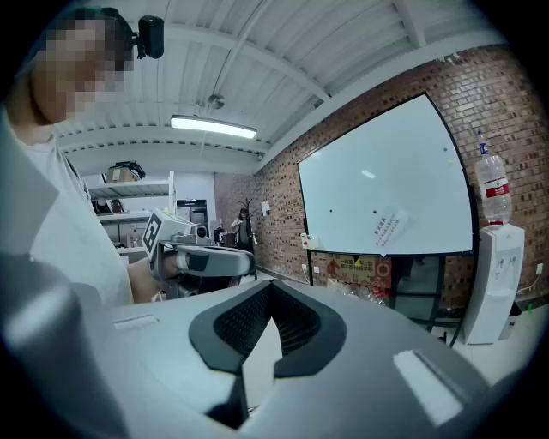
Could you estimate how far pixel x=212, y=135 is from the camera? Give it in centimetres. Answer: That's 184.8 centimetres.
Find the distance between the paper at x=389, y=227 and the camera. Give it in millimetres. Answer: It's roughly 587 millimetres from the lens.
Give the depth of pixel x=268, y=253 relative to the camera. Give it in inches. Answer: Around 96.2 inches.
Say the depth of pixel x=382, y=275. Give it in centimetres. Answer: 73.9 centimetres, roughly.
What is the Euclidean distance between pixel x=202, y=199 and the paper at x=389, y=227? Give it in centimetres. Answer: Best guess: 574.1 centimetres.
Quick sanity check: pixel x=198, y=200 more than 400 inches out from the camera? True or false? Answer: false
